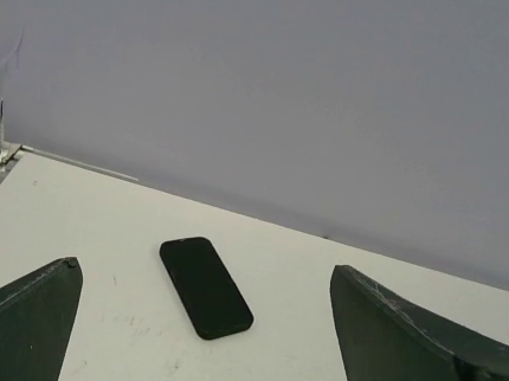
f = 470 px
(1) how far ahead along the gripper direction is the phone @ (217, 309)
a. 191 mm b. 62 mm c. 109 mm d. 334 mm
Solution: a.
